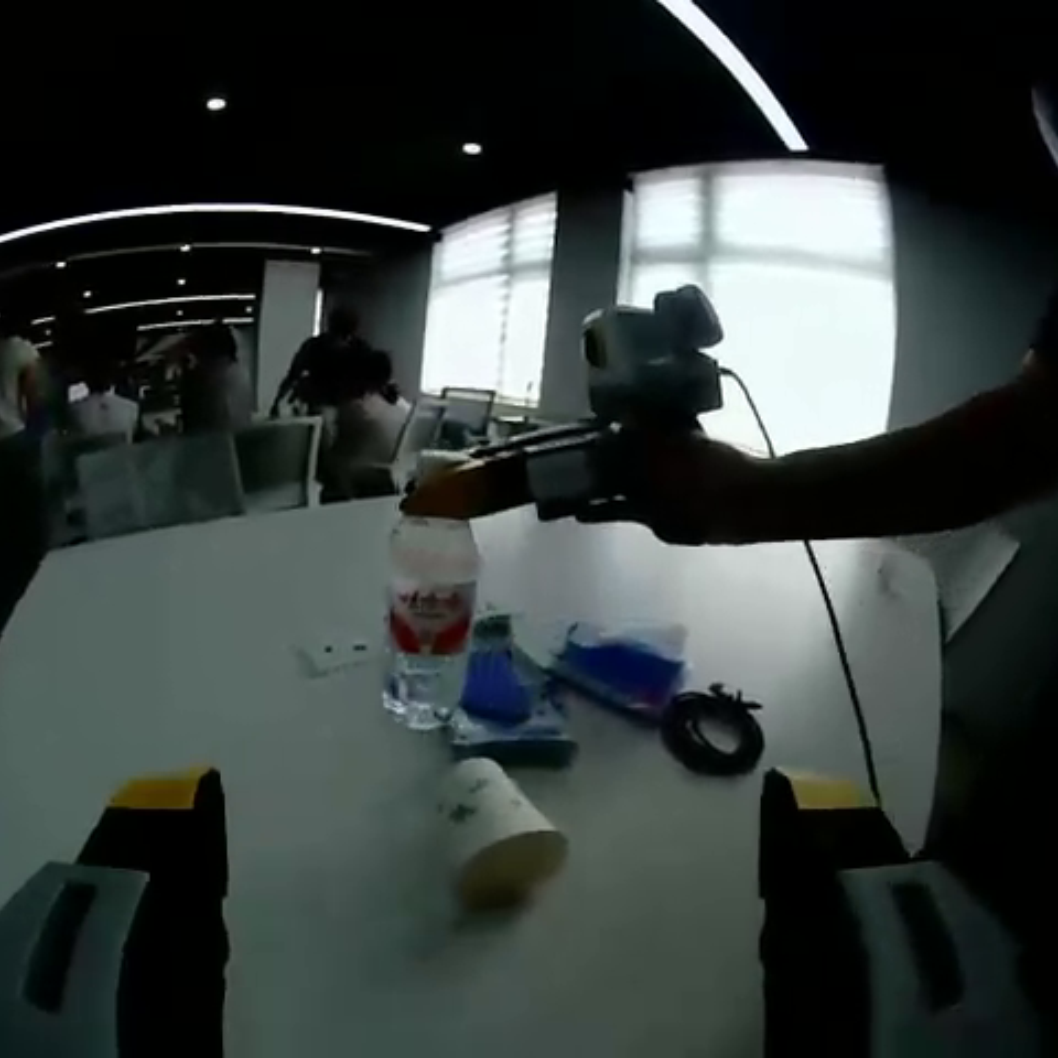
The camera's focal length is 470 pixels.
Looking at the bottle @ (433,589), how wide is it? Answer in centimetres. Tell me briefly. About 5.0 cm.
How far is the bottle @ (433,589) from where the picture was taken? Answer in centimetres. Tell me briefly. Maybe 26.0 cm.
